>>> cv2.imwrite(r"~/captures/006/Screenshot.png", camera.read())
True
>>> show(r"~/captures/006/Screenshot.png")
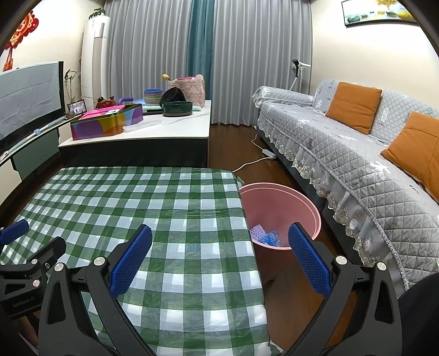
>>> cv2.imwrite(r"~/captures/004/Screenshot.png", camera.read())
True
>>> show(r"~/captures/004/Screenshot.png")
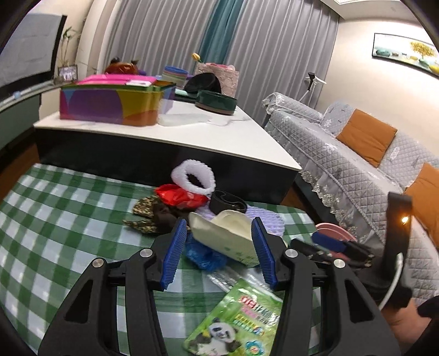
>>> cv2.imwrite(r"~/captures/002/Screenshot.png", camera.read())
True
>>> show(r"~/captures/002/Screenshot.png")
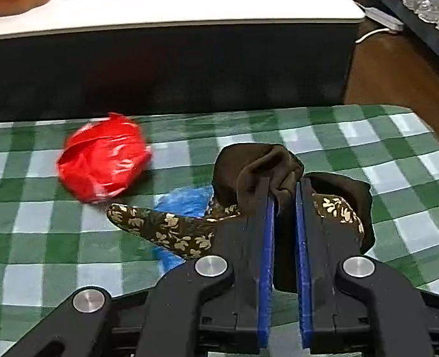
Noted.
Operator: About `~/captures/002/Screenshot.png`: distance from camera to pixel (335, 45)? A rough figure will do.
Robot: Close to 324 millimeters.
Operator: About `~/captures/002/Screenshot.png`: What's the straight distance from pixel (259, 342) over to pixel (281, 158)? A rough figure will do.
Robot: Around 71 millimeters, point to point.
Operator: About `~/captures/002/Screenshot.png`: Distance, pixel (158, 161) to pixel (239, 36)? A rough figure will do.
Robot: About 125 millimeters apart.
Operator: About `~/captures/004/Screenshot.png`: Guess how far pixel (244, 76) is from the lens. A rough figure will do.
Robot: It's roughly 1803 millimeters from the lens.
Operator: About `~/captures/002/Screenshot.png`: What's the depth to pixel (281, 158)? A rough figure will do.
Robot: Its depth is about 131 millimeters.
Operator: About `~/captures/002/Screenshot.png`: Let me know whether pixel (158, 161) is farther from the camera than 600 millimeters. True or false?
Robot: false
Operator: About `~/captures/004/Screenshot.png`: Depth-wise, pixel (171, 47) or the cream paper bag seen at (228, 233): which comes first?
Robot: Closer: the cream paper bag seen at (228, 233)
